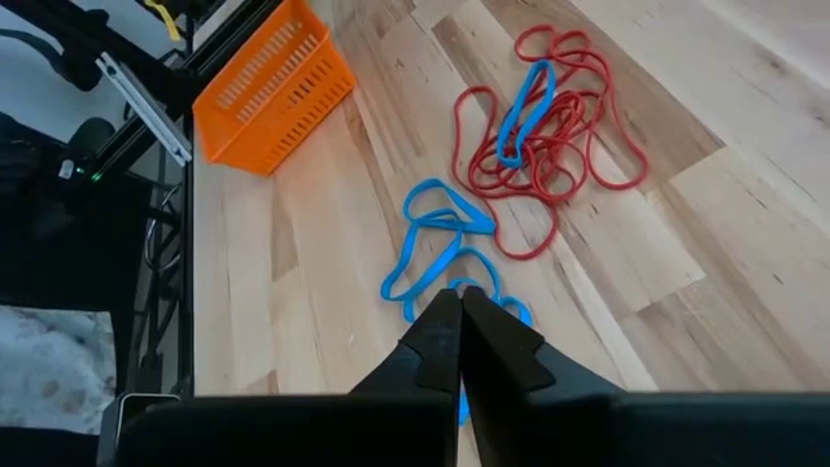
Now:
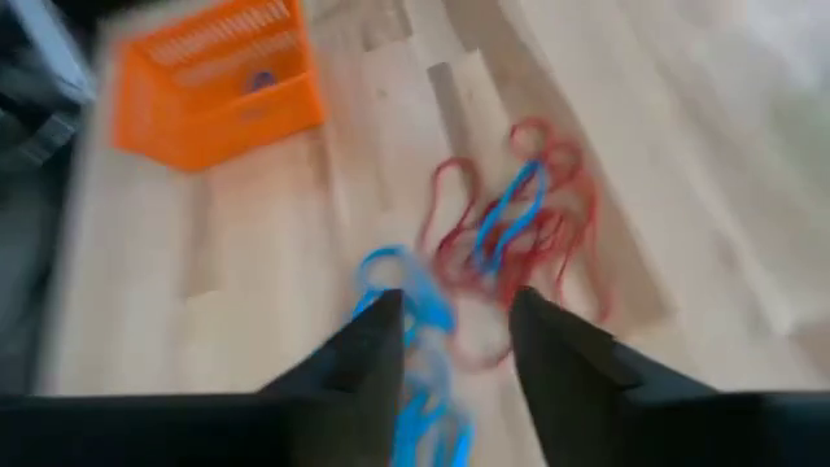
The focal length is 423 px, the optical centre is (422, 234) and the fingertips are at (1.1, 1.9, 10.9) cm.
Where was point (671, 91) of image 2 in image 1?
out of view
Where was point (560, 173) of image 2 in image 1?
[569, 61]
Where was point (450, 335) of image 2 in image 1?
[494, 236]
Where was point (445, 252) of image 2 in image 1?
[474, 169]
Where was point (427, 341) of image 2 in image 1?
[475, 249]
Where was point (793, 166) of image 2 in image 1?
out of view
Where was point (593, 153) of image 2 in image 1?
[598, 32]
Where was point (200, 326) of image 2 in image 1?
[288, 299]
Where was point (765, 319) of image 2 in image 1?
out of view
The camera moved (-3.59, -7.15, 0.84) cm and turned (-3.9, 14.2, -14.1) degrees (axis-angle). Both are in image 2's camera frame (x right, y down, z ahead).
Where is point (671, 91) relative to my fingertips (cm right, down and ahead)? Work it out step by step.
Same point in image 1: out of view, so can't triangulate
Depth by eye: about 27.8 cm
Right of the camera: about 16.5 cm
Down from the camera: about -9.5 cm
From the fingertips = (right, down, depth) - fingertips = (16.5, -9.5, 27.8) - (1.1, 1.9, 10.9) = (15.4, -11.4, 16.9) cm
Between the fingers? no
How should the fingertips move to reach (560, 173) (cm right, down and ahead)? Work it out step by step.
Same point in image 1: (569, 61)
Lens distortion: small
With the camera's turn undone = (569, 61) rotated by (3.9, -14.2, 14.1) degrees = (501, 66)
Shift in y = 66 - 173 = -107 px
Pixels from centre = 66 - 234 = -168 px
Depth = (focal length * move down - pixels from centre * move ahead) / shift = (423 * (-7.15) - (-168) * 0.84) / (-107) = (-3024.45 - (-141.12)) / (-107) = -2883.33 / (-107) = 26.9 cm
Right of the camera = (x - centre x) * depth / focal length = (560 - 422) * 26.9 / 423 = 8.8 cm
Down from the camera = (y - centre y) * depth / focal length = (173 - 234) * 26.9 / 423 = -3.9 cm
From the fingertips = (right, down, depth) - fingertips = (8.8, -3.9, 26.9) - (1.1, 1.9, 10.9) = (7.7, -5.8, 16.0) cm
Between the fingers? no
